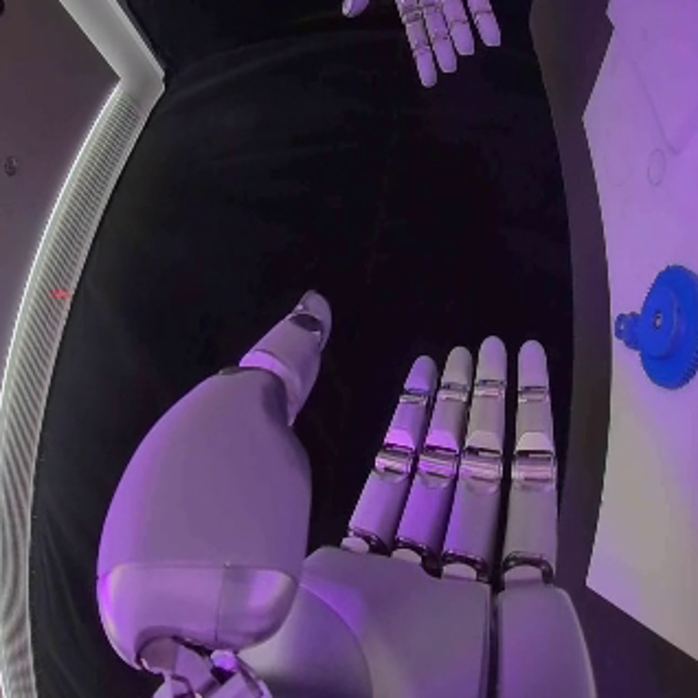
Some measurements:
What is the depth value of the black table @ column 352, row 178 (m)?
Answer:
The camera is 0.68 m from the black table @ column 352, row 178.
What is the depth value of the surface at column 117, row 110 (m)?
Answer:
The camera is 1.01 m from the surface at column 117, row 110.
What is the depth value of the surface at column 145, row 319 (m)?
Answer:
The camera is 0.77 m from the surface at column 145, row 319.
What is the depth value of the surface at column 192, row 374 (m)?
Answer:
The camera is 0.68 m from the surface at column 192, row 374.
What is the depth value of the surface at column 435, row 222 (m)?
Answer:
The camera is 0.59 m from the surface at column 435, row 222.
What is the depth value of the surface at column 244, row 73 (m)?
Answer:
The camera is 0.95 m from the surface at column 244, row 73.
